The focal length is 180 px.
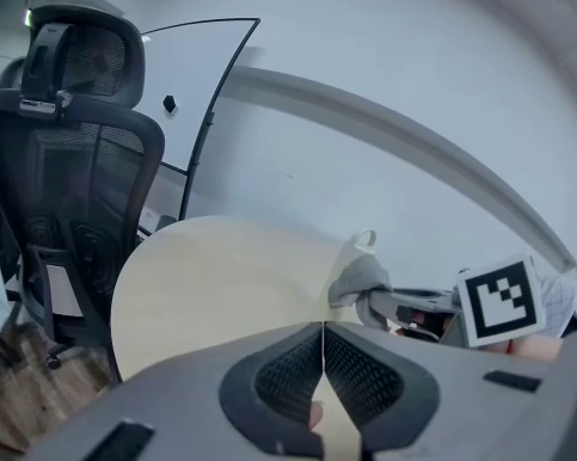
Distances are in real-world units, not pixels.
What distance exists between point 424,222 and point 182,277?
1.080 meters

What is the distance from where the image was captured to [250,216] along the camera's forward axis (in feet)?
3.686

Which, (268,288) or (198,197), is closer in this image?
(268,288)

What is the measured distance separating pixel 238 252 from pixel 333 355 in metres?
0.441

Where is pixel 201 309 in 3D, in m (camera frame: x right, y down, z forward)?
(-0.145, 0.128, 0.275)

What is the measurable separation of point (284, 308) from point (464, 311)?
302 millimetres

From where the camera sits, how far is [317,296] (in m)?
0.416

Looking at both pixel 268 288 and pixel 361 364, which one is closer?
pixel 361 364

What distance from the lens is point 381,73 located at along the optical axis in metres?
0.631

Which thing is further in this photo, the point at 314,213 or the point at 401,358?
the point at 314,213

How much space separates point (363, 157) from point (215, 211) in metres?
0.979

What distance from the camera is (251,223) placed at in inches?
30.03

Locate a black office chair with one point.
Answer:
(65, 177)

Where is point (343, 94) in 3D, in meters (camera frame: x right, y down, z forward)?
(0.252, -0.682, 0.742)

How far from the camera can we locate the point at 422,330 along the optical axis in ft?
0.467

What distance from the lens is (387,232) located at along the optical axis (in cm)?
89.5

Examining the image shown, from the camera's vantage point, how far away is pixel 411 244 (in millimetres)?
862

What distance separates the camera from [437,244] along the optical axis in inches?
31.99
